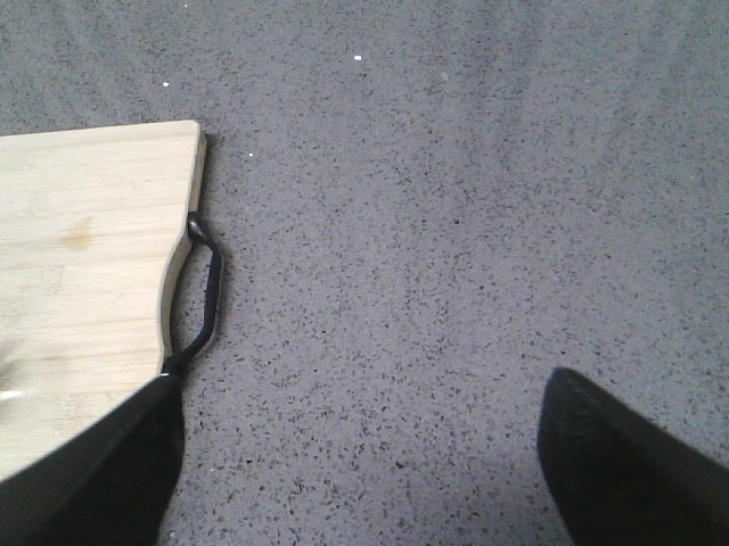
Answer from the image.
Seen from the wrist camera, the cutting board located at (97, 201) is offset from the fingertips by 6.6in left.
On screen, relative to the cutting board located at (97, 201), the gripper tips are lower.
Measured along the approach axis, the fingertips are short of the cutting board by 9.7in.
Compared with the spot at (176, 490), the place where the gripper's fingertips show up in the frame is higher.
